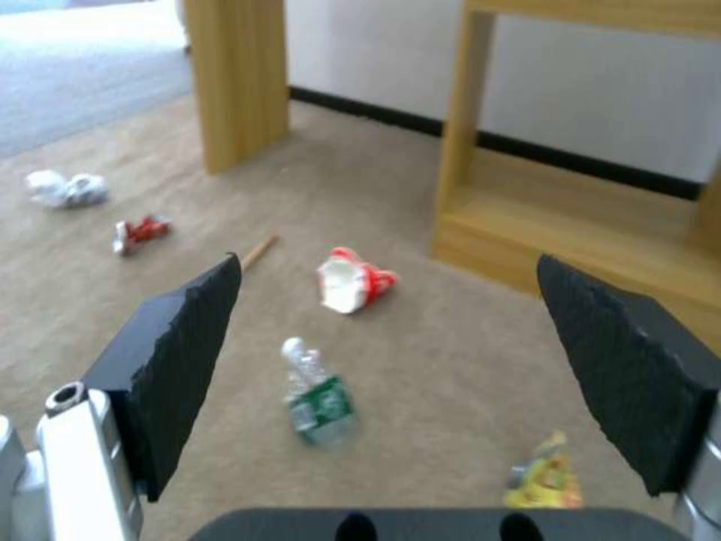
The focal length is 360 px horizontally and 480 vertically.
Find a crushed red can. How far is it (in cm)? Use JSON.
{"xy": [349, 280], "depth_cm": 66.6}
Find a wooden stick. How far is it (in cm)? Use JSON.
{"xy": [261, 249], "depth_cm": 79.6}
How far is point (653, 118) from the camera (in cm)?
105.1
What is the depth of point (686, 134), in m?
1.029
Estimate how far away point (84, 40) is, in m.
2.164
